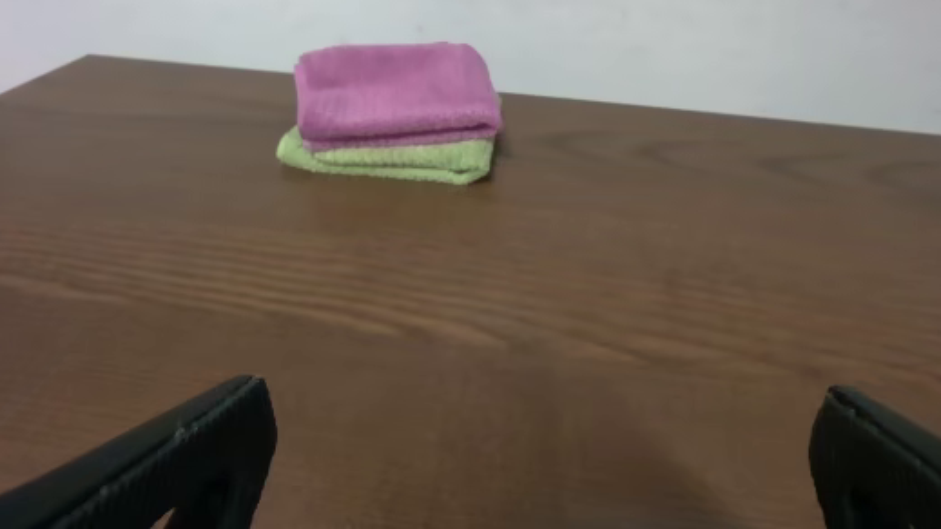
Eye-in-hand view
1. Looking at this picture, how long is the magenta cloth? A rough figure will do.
151 mm
